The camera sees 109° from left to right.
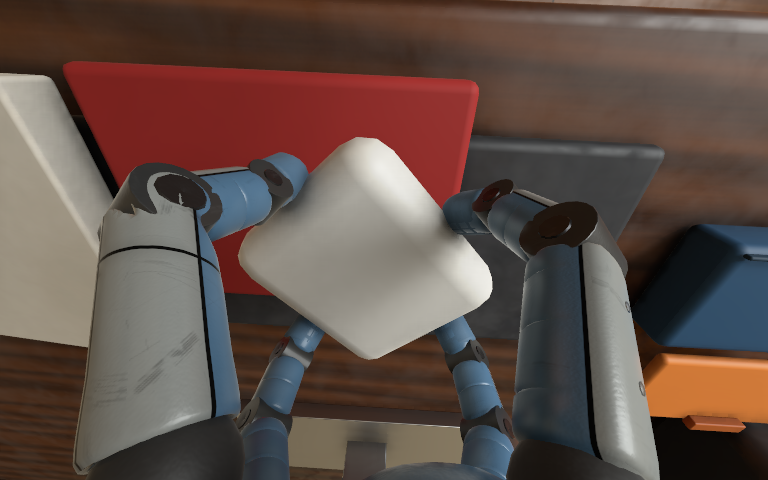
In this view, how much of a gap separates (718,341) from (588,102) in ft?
0.944

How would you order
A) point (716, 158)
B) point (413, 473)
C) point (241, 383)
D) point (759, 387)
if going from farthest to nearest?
point (241, 383)
point (759, 387)
point (716, 158)
point (413, 473)

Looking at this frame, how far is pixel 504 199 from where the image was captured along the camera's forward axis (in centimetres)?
8.9

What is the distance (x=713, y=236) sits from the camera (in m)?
0.252

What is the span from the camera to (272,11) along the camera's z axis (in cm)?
20.0

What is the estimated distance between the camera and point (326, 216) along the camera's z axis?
10.4cm

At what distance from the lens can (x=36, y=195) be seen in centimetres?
21.4

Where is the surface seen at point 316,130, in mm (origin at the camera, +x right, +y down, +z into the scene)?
(-47, -77, 194)

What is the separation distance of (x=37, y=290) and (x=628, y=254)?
0.611 m

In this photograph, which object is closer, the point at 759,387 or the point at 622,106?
the point at 622,106

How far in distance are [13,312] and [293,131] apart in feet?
1.289

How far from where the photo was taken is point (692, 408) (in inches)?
12.88

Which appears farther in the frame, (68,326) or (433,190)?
(68,326)

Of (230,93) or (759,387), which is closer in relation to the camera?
(230,93)

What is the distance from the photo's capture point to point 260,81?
180 mm

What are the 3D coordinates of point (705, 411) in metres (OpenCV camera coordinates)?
(0.383, 0.204, 0.329)

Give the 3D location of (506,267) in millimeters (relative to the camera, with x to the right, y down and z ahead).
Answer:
(126, 28, 284)

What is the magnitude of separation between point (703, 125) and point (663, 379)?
10.23 inches

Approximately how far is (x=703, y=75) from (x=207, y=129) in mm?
371

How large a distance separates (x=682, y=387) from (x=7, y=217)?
0.675 metres

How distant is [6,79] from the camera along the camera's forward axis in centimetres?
17.8

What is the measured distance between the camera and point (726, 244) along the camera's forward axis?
0.791 ft

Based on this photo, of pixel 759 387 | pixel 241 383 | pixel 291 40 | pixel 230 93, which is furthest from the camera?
pixel 241 383
